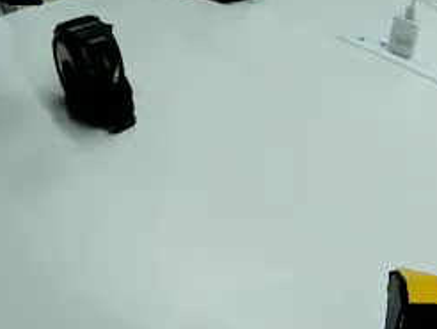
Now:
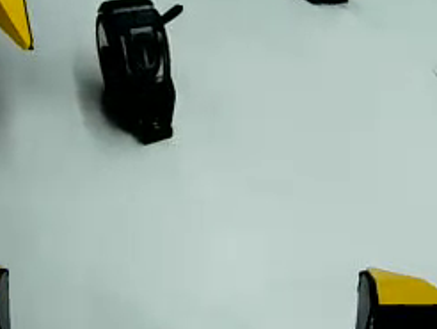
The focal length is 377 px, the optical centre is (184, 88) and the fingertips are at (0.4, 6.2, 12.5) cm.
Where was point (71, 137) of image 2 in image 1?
[49, 140]
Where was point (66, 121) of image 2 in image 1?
[40, 129]
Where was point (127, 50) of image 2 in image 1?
[88, 58]
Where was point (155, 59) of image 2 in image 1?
[112, 62]
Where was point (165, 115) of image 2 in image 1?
[128, 105]
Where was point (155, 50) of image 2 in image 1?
[111, 54]
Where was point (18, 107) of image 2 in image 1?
out of view
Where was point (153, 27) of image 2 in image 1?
[107, 36]
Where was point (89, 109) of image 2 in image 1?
[57, 116]
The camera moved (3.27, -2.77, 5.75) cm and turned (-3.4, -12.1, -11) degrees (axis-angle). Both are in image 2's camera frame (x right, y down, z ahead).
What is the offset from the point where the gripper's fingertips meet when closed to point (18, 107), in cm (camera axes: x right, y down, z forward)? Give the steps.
Same point in image 1: out of view, so can't triangulate
Estimated depth ≈ 31.0 cm
Right of the camera ≈ -14.6 cm
Down from the camera ≈ 1.7 cm
Offset = (right, down, depth) - fingertips = (-14.6, 1.7, 31.0) - (0.4, 6.2, 12.5) = (-15.0, -4.5, 18.5) cm
Is that point where the fingertips would close? no
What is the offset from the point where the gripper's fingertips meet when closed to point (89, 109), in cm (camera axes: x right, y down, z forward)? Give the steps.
Same point in image 1: (57, 116)
Lens distortion: too large to triangulate
Estimated depth ≈ 31.0 cm
Right of the camera = (x - centre x) · depth / focal length = (89 - 184) · 31.0 / 377 = -7.8 cm
Down from the camera = (y - centre y) · depth / focal length = (109 - 88) · 31.0 / 377 = 1.7 cm
Offset = (right, down, depth) - fingertips = (-7.8, 1.7, 31.0) - (0.4, 6.2, 12.5) = (-8.2, -4.5, 18.5) cm
Is that point where the fingertips would close? no
